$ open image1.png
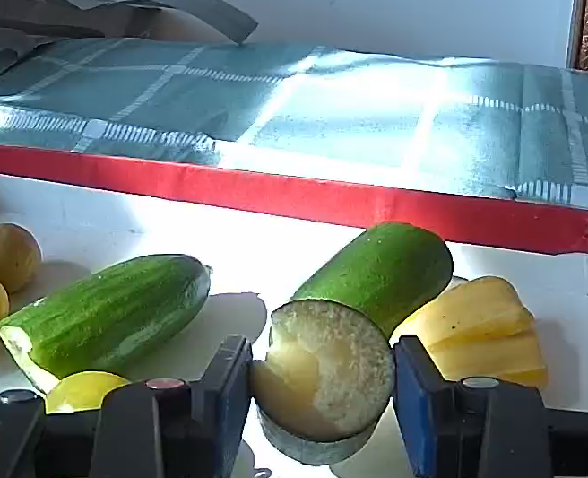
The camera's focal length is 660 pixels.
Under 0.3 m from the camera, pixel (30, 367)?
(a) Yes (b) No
(a) Yes
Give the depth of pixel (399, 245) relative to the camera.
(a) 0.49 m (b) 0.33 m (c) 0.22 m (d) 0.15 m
(c) 0.22 m
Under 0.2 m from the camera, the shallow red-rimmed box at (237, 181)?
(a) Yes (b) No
(b) No
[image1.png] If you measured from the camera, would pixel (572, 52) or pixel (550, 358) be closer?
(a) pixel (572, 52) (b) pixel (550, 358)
(b) pixel (550, 358)
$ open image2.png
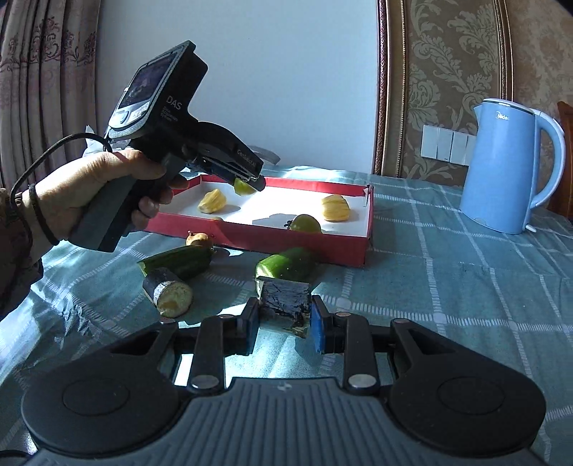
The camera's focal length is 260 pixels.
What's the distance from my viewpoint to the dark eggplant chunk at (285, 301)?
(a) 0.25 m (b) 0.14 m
(b) 0.14 m
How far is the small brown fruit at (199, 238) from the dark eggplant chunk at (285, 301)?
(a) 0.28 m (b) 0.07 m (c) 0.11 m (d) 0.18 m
(d) 0.18 m
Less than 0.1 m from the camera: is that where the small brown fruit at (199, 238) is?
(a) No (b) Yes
(a) No
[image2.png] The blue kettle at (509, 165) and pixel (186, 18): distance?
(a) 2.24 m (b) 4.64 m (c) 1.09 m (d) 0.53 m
(c) 1.09 m
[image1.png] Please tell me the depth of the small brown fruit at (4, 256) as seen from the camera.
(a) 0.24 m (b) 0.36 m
(a) 0.24 m
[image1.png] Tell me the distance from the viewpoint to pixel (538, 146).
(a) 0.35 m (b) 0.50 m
(a) 0.35 m
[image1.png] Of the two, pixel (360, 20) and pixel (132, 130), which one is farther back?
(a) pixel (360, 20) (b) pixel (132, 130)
(a) pixel (360, 20)
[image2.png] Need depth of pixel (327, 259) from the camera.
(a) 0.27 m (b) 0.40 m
(a) 0.27 m
